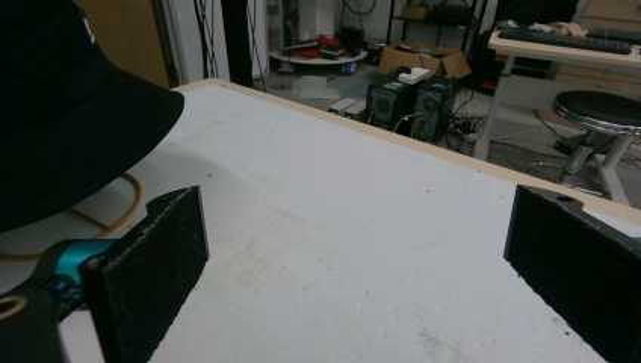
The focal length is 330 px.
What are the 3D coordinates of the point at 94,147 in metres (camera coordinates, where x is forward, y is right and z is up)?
(0.272, -0.188, 0.028)

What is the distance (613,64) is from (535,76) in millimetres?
1440

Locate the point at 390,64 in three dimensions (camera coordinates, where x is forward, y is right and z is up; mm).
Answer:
(2661, 571, 947)

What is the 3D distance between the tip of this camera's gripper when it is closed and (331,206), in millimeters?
286

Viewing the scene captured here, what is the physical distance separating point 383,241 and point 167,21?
1829mm

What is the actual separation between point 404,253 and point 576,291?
0.272m

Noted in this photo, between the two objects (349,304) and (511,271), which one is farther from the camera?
(511,271)

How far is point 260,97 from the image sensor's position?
694 mm

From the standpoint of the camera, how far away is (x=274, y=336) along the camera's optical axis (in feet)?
0.854

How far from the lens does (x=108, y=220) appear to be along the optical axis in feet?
1.195

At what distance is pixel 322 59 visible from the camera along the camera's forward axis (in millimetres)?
2783

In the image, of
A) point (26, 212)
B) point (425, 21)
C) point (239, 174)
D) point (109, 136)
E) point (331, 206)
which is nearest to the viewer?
point (26, 212)

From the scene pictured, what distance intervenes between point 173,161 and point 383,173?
0.301m

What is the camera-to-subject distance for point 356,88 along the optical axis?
2701 millimetres

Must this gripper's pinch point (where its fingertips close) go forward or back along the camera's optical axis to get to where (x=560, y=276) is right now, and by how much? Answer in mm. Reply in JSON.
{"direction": "back", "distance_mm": 35}

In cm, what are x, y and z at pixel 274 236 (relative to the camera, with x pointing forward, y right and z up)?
(35.2, -4.9, -6.0)

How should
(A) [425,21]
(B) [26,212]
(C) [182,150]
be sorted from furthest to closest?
(A) [425,21], (C) [182,150], (B) [26,212]

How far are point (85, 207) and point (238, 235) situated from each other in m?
0.191

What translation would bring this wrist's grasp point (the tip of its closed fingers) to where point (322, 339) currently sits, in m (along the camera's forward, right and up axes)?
(0.147, -0.007, -0.119)

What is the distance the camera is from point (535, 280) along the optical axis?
0.277 feet

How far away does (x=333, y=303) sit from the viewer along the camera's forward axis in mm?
287

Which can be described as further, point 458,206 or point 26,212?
point 458,206

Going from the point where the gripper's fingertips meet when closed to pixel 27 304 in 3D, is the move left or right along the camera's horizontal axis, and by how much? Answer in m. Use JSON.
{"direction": "left", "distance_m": 0.053}

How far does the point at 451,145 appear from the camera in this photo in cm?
189.7

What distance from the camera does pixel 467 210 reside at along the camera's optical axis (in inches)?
15.68

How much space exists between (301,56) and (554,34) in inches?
75.06
